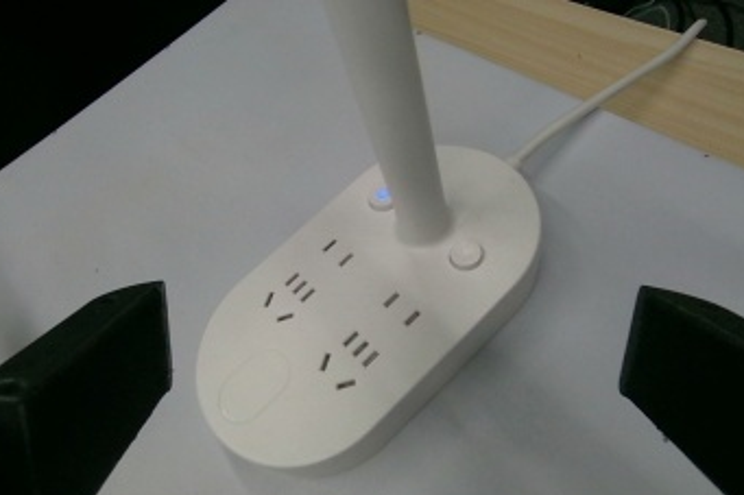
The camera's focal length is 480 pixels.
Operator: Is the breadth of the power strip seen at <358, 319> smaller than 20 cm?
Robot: yes
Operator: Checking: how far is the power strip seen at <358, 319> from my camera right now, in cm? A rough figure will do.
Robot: ~20 cm
